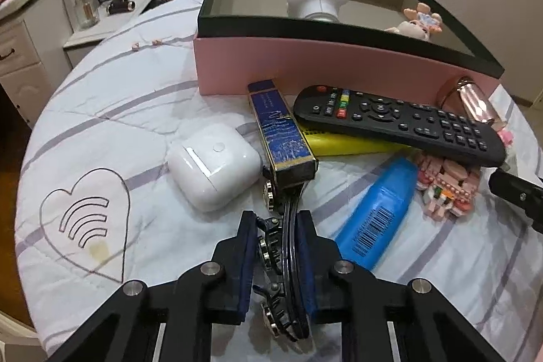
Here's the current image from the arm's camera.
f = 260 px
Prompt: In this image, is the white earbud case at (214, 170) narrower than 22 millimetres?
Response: nope

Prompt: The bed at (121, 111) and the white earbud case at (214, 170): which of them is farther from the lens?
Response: bed

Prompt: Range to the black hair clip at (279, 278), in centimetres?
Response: 10.3

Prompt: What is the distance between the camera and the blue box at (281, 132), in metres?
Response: 0.129

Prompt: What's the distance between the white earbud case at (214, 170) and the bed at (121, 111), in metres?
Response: 0.091

